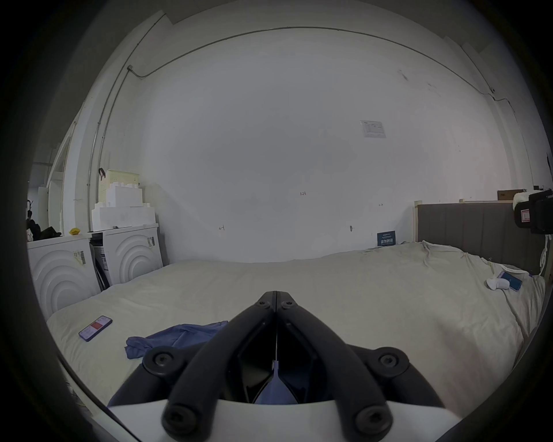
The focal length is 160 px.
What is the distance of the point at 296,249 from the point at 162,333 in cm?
98.6

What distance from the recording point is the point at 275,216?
1188 millimetres

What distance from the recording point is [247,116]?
1.161 meters

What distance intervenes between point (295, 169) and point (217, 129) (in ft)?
2.485

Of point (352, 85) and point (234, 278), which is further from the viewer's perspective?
point (352, 85)

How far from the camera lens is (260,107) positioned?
1.146m

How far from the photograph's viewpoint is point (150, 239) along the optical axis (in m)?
1.070

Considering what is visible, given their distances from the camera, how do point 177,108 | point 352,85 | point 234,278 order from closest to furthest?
point 234,278 < point 352,85 < point 177,108

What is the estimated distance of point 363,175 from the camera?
3.630 ft

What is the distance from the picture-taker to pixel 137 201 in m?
1.006

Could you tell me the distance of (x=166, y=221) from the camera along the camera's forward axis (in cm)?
129.3

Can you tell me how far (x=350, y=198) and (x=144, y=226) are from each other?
5.275 ft

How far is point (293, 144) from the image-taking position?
3.756 feet

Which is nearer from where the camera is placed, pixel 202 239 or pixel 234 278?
pixel 234 278

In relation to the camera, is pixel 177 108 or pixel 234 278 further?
pixel 177 108

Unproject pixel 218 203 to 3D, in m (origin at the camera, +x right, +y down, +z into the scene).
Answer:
(-0.461, -0.143, 1.227)

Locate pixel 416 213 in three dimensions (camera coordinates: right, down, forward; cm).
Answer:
(112.0, -6.3, 100.2)

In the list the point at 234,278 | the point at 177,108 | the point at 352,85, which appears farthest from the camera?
the point at 177,108

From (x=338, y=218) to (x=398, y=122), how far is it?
110.5cm

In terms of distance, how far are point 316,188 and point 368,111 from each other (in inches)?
34.40

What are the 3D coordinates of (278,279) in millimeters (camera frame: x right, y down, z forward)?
(9, 290, 781)

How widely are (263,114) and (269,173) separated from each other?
0.526 m

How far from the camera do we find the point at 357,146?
1096mm
